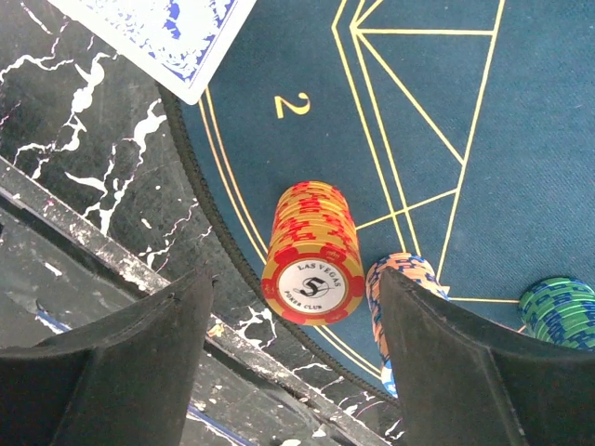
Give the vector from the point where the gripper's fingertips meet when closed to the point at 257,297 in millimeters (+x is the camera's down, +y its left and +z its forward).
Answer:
(27, 25, 90)

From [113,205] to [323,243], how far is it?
14.4cm

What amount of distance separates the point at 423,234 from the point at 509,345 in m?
0.136

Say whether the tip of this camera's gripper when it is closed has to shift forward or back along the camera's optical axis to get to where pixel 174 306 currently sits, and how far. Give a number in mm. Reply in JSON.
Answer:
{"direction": "back", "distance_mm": 44}

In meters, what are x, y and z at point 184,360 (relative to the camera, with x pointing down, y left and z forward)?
(0.042, 0.036, 0.115)

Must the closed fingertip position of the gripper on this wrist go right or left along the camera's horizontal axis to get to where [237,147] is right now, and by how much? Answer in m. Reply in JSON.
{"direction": "left", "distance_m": 0.029}

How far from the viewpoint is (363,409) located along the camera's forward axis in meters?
0.287

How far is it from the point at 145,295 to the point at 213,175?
119mm

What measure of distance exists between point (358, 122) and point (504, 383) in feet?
0.455

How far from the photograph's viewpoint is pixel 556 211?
19.0 centimetres

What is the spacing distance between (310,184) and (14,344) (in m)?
0.267

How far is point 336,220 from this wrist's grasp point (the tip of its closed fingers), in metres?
0.029

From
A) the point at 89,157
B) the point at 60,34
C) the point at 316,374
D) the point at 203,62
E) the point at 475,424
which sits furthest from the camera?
the point at 316,374

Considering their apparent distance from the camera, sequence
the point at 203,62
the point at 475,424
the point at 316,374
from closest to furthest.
1. the point at 475,424
2. the point at 203,62
3. the point at 316,374

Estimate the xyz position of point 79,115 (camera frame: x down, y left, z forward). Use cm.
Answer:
(-5.8, 11.5, 18.9)

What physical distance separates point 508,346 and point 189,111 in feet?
0.544

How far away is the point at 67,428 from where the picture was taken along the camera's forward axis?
0.202 ft

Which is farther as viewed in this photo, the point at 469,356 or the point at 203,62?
the point at 203,62

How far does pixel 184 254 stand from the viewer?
0.745ft

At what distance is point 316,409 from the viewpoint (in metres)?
0.300

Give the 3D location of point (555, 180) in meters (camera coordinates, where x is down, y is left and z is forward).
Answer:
(-0.023, -0.130, 0.182)

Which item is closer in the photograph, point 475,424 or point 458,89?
point 475,424

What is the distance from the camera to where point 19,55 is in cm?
17.7

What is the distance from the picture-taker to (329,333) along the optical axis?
24.3 cm

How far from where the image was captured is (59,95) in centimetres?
18.5

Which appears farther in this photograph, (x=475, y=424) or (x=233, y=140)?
(x=233, y=140)

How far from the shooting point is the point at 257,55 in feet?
0.541
